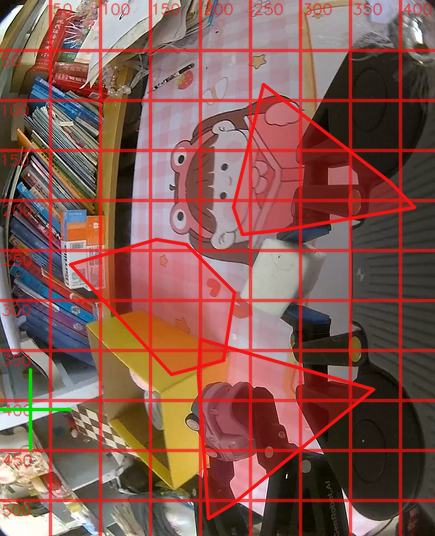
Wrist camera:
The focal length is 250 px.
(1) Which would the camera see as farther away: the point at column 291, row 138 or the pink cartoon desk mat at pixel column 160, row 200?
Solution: the pink cartoon desk mat at pixel column 160, row 200
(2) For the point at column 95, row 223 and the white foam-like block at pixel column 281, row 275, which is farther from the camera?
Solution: the point at column 95, row 223
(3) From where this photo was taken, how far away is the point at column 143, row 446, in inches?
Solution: 14.9 inches
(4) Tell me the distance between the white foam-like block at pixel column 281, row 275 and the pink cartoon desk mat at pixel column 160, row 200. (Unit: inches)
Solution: 12.2 inches
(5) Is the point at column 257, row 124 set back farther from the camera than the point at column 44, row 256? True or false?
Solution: false
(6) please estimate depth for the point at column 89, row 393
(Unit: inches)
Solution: 17.0 inches
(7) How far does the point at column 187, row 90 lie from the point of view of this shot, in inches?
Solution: 12.2 inches
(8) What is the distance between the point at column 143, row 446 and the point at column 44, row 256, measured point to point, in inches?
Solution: 16.3 inches
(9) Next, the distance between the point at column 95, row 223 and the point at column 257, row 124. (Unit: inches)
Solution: 13.2 inches
